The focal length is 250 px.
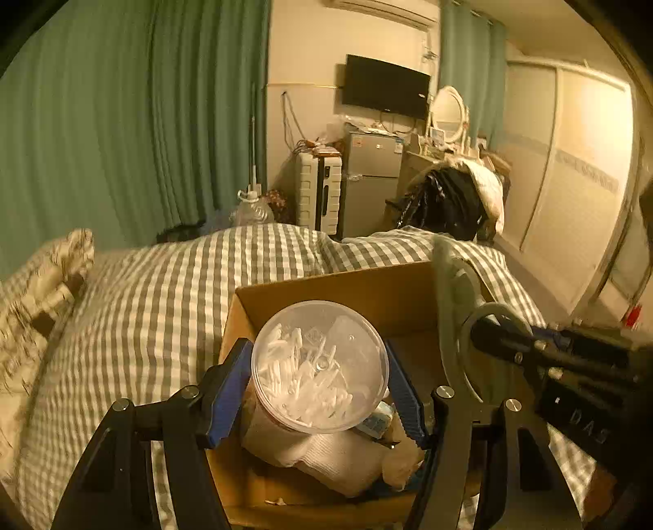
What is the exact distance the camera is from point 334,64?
136.8 centimetres

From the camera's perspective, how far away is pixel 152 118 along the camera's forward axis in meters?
1.301

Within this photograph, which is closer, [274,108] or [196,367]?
[196,367]

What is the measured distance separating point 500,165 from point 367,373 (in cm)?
248.5

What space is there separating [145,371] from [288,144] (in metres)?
1.897

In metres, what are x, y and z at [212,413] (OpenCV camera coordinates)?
(-0.033, 0.042, 0.065)

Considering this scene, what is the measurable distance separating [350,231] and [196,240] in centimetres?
154.8

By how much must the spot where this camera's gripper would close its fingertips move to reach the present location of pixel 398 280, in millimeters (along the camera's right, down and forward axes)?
(69, -34, 76)

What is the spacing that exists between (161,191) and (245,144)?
786 millimetres

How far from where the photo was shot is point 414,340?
0.259 meters

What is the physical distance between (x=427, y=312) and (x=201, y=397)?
23.0 cm

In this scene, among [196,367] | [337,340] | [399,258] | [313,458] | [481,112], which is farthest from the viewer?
[481,112]

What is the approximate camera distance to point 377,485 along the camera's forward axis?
5.55 inches

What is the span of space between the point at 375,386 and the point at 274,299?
0.433 ft

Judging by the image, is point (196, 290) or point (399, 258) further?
point (399, 258)

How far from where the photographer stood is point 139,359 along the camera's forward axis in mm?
196

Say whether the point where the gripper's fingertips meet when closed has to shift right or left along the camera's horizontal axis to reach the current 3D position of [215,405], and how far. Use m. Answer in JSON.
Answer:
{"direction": "left", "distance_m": 0.033}

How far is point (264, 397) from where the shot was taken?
0.095 meters

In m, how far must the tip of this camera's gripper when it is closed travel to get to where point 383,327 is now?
0.139

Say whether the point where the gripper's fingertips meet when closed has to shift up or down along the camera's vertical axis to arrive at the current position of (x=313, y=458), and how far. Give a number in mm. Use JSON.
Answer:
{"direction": "down", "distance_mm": 95}

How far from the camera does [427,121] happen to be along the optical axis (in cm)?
161.5

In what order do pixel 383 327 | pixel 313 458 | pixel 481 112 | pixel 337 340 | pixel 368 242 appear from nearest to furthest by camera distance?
pixel 337 340 → pixel 313 458 → pixel 383 327 → pixel 368 242 → pixel 481 112

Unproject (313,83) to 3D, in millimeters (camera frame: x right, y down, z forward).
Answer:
(-25, -1456, 1457)

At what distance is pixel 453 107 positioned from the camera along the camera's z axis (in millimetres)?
1551

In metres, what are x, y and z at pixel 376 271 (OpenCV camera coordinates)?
(0.048, -0.006, 0.199)

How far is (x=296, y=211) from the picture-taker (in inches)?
68.80

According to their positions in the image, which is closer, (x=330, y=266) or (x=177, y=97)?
(x=330, y=266)
